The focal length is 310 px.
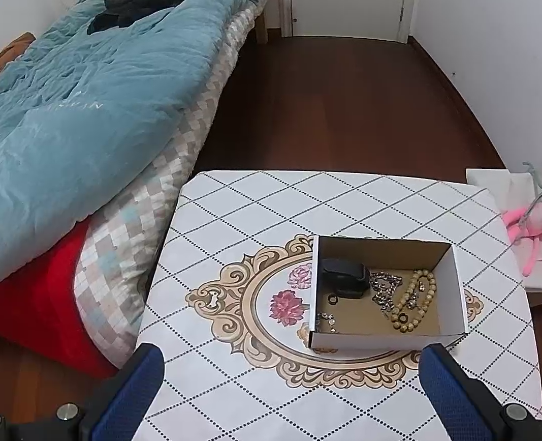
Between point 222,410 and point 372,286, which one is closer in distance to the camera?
point 222,410

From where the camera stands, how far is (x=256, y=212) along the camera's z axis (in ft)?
1.578

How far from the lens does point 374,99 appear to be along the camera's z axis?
1.443 m

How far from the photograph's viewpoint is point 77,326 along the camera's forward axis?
39.3 centimetres

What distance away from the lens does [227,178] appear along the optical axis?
1.744 ft

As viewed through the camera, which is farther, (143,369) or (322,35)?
(322,35)

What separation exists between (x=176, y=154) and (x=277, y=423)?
502 mm

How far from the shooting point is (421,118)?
4.386ft

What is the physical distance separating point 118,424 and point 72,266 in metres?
0.409

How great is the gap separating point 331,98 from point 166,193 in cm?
117.8

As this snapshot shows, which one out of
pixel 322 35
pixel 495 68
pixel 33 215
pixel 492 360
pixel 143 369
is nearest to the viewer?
pixel 143 369

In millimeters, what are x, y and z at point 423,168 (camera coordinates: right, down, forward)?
(608, -221, 1139)

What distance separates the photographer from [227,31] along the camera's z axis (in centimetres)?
98.5

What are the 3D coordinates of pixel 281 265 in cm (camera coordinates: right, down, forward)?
(1.5, 6.1, 42.4)

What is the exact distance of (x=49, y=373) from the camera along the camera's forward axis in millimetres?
740

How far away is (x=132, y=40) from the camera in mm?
894

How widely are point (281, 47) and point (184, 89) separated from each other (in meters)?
1.642

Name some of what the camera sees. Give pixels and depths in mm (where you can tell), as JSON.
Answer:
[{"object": "silver chain", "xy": [384, 288]}, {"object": "open cardboard box", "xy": [388, 339], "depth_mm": 296}, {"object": "dark ring", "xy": [333, 298]}, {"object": "black case", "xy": [344, 275], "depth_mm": 354}, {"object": "bed", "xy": [59, 123], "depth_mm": 414}]
